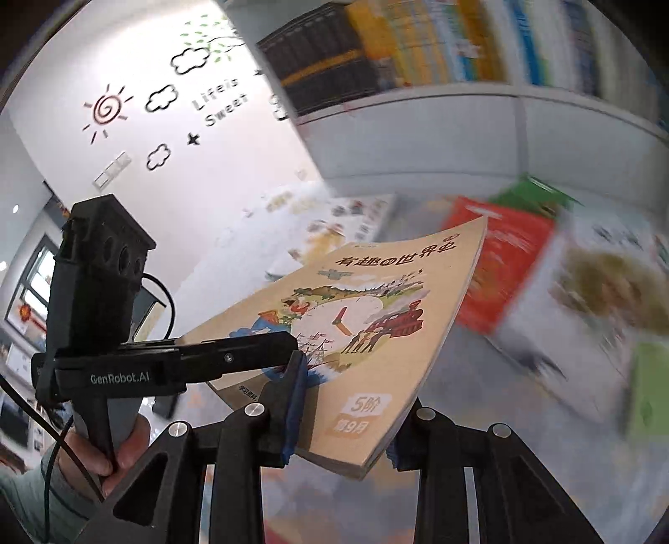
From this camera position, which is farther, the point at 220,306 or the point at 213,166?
the point at 213,166

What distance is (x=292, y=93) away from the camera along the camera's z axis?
17.48 inches

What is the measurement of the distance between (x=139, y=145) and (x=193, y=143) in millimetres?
340

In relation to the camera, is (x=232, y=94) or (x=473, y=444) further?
(x=232, y=94)

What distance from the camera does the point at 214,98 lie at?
3.654ft

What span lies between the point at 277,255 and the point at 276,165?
4.879 feet

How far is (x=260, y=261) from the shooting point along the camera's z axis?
494 mm

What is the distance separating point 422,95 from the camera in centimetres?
34.0

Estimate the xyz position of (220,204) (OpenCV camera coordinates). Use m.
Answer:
(-0.699, -0.537, 1.395)

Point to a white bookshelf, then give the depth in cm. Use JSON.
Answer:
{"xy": [439, 138], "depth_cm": 39.8}

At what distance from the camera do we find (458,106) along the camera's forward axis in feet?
1.067

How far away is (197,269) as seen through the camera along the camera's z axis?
23.68 inches

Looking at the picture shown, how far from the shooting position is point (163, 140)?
0.990 m

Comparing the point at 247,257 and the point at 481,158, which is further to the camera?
the point at 247,257

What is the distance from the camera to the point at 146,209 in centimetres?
104.2

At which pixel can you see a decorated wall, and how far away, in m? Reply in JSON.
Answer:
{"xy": [159, 126], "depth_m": 0.933}

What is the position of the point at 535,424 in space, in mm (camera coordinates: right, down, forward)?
(161, 106, 142)

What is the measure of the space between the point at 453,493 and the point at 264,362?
0.110 metres

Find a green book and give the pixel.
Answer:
(535, 197)

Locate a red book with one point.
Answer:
[502, 260]

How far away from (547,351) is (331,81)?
22.23 inches
